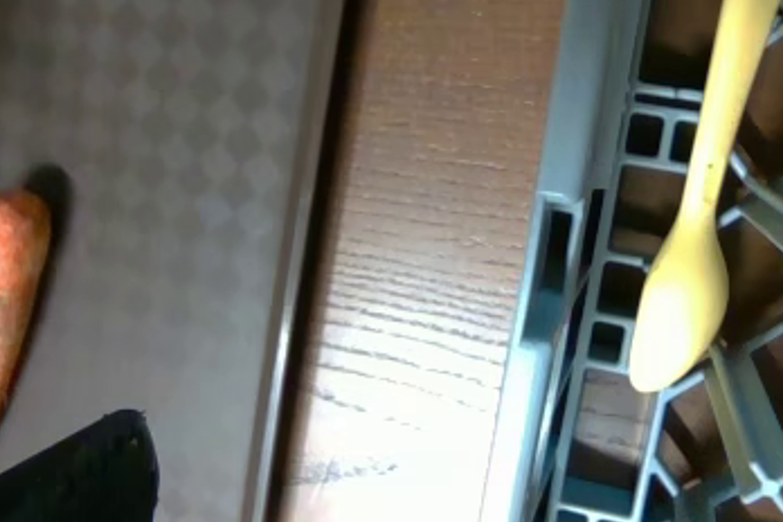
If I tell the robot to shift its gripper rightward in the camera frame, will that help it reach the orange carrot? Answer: no
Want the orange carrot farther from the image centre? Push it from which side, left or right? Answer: right
